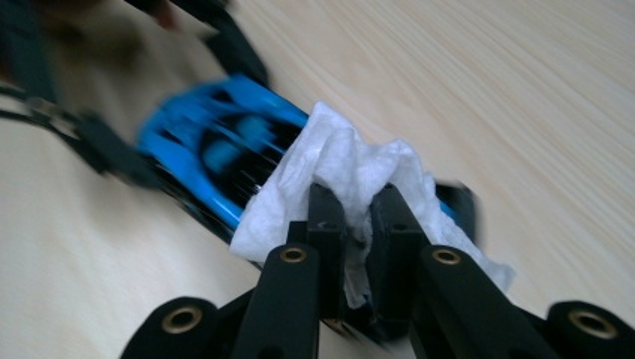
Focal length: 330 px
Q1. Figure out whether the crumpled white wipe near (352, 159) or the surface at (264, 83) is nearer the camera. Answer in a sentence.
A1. In the depth comparison of the surface at (264, 83) and the crumpled white wipe near (352, 159), the closer one is the crumpled white wipe near (352, 159).

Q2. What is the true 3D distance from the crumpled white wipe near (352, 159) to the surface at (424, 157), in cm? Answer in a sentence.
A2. In the real scene, the crumpled white wipe near (352, 159) and the surface at (424, 157) are separated by 10 centimeters, point to point.

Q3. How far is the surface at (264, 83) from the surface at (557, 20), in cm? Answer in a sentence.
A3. The distance separating the surface at (264, 83) and the surface at (557, 20) is roughly 25 centimeters.

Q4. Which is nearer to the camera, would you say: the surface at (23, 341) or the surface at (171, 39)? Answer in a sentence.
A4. Of the two, the surface at (23, 341) and the surface at (171, 39), the one nearest the camera is the surface at (23, 341).

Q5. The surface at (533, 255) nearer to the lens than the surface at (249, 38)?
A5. yep

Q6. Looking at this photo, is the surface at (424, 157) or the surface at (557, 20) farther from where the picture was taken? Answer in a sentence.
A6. Seen from the camera, of the surface at (424, 157) and the surface at (557, 20) the further one is the surface at (557, 20).

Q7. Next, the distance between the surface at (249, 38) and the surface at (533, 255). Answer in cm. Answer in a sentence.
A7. A straight line from the surface at (249, 38) to the surface at (533, 255) would be 20 centimeters long.

